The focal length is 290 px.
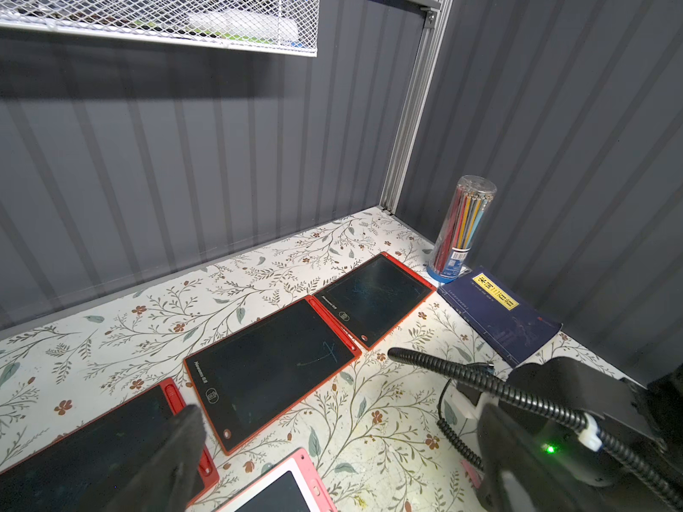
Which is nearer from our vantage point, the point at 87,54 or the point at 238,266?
the point at 87,54

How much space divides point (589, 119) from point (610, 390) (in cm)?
48.9

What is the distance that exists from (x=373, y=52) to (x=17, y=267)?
0.678 m

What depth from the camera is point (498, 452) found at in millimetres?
83

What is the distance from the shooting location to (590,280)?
1.815ft

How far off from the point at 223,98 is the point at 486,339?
0.578m

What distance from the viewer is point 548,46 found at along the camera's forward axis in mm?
501

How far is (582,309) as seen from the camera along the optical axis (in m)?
0.578

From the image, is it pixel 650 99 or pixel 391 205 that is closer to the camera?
pixel 650 99

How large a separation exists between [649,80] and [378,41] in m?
0.438

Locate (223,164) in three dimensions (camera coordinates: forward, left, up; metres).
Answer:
(0.502, 0.208, 0.150)

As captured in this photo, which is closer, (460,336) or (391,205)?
(460,336)

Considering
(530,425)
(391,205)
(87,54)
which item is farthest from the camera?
(391,205)

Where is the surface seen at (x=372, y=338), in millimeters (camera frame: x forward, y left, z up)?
(473, -51, -126)

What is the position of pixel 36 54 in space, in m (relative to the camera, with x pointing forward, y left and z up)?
(0.306, 0.331, 0.204)

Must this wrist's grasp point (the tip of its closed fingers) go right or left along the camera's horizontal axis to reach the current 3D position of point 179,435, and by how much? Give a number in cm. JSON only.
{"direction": "left", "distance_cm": 4.5}

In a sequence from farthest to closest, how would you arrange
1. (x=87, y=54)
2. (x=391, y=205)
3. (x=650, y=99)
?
(x=391, y=205)
(x=650, y=99)
(x=87, y=54)

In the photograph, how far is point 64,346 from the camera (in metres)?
0.387

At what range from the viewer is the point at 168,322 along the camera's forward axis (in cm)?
44.0

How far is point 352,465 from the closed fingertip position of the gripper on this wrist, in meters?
0.306

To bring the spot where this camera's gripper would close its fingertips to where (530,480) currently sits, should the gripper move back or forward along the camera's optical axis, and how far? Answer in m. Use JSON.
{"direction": "back", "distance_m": 0.025}

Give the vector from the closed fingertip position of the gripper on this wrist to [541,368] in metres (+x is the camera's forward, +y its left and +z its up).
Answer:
(0.113, -0.145, -0.026)

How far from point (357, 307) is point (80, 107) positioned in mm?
467

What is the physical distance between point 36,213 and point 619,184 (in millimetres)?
876

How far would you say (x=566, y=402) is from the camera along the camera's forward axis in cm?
17.7

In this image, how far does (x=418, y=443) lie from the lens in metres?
0.370

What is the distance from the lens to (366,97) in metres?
0.630
